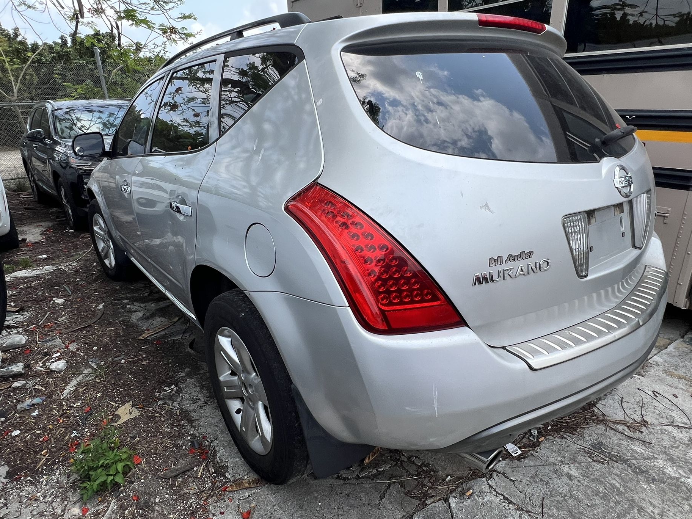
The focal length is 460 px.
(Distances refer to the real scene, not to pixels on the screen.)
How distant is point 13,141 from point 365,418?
13.2 metres

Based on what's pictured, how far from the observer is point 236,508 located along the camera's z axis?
1939 millimetres

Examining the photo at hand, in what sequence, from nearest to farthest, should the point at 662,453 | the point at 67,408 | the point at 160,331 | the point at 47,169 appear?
1. the point at 662,453
2. the point at 67,408
3. the point at 160,331
4. the point at 47,169

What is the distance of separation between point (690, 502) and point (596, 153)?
153 cm

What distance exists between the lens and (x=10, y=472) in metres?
2.19

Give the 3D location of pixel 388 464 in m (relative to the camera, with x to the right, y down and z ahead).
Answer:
(0.20, 0.96, 2.15)

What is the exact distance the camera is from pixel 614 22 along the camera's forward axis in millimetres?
3035

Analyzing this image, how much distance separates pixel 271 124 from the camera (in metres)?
1.74

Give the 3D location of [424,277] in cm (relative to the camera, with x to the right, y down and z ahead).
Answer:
(23, 5, 135)

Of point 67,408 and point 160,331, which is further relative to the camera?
point 160,331

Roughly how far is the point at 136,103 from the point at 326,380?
298 centimetres

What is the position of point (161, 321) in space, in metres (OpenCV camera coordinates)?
(-1.48, 0.50, 3.69)

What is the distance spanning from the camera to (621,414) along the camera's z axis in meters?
2.50

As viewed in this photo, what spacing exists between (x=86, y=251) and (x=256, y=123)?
468 centimetres

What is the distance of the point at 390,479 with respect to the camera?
2063 mm

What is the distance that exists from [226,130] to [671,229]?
2.98m

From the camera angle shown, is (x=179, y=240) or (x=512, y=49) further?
(x=179, y=240)

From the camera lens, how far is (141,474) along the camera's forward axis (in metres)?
2.13

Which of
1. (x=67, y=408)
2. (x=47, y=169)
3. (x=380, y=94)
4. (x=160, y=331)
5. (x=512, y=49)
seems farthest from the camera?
(x=47, y=169)

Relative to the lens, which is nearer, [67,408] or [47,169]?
[67,408]

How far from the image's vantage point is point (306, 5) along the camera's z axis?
16.5ft

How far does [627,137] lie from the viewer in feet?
6.85

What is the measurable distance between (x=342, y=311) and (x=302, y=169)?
0.51 m
